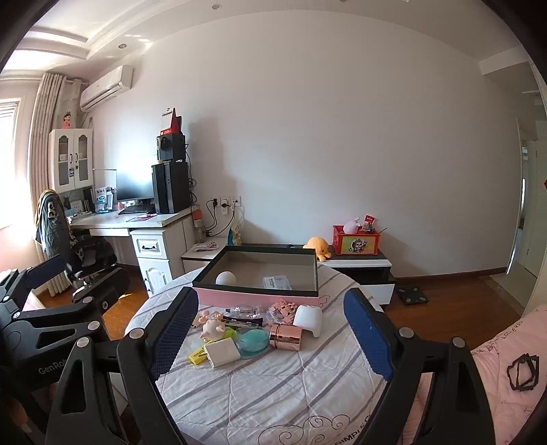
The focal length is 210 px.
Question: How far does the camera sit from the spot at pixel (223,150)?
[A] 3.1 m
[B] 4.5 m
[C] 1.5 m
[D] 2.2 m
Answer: C

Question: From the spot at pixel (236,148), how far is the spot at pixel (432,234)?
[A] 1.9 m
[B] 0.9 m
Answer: A

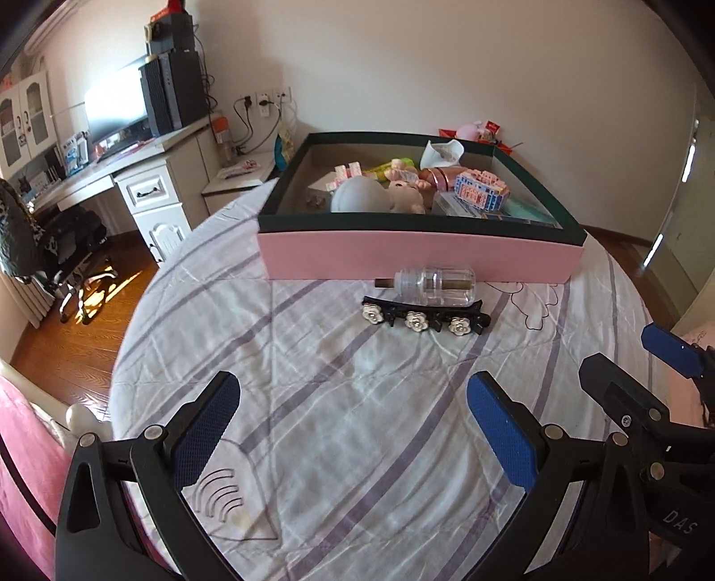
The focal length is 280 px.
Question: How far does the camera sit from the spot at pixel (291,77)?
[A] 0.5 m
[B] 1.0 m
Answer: B

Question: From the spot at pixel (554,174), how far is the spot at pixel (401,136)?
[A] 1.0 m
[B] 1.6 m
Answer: B

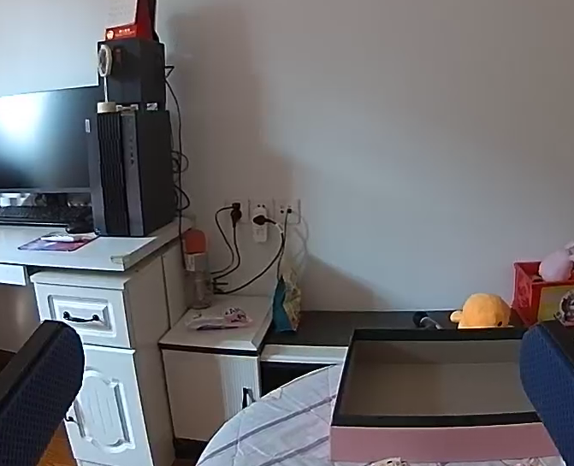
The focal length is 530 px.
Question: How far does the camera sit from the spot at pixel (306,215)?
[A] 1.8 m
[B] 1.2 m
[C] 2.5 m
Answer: A

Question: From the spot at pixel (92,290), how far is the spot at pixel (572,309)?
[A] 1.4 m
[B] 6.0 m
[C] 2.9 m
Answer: A

